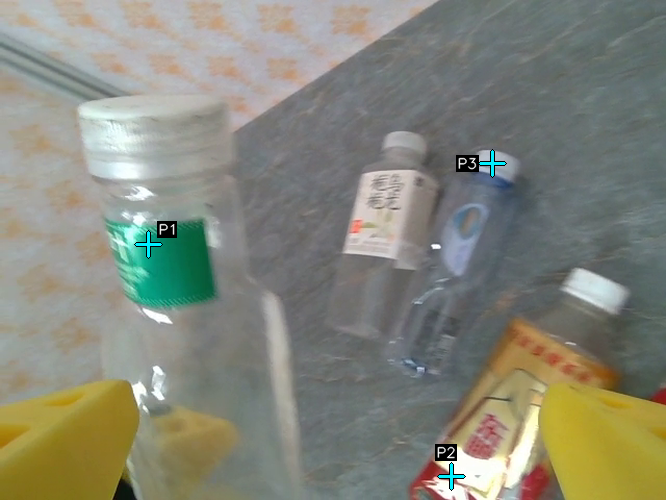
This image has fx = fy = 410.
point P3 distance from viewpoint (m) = 0.301
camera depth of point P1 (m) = 0.111
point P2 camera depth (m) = 0.242
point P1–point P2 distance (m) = 0.225
